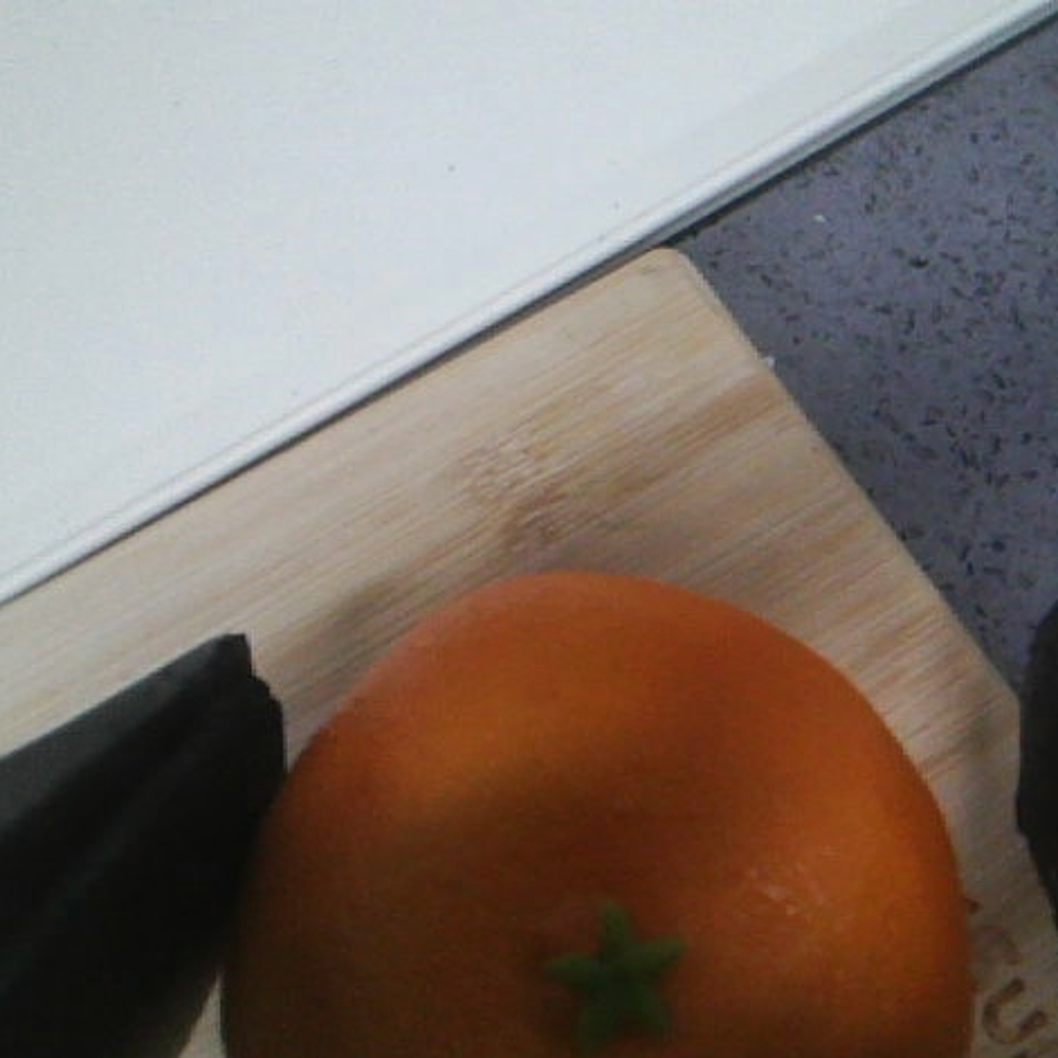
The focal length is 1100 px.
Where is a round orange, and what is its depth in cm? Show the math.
Pixel: (596, 769)
Endpoints: (266, 825), (942, 825)
Span in pixels = 942 - 266 = 676 px
Real span ≈ 6.1 cm
Depth = focal length · real span / span in pixels = 1100 · 6.1 / 676 = 9.9 cm
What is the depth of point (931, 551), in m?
0.173
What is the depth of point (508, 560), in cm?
16.0
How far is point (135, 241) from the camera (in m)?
0.191
